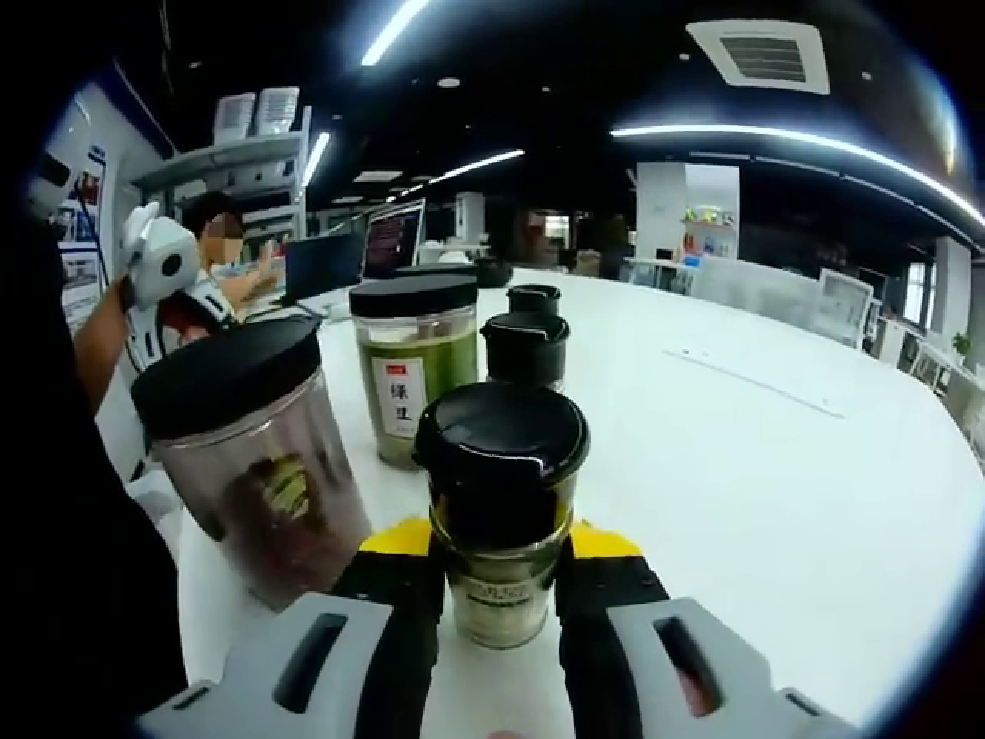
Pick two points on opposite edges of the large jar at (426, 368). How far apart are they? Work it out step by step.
True size ≈ 7.2 cm
Edge pixels: (364, 379), (476, 360)
Apparent size = sqrt((476 - 364)^2 + (379 - 360)^2) = 114 px
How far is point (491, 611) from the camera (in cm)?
8.2
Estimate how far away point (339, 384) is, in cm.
34.2
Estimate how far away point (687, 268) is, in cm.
281.2
